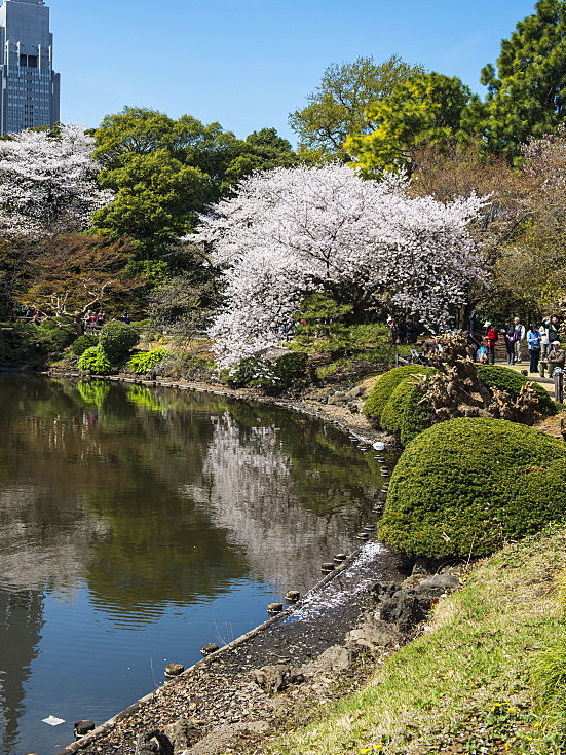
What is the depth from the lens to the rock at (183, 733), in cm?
523.0
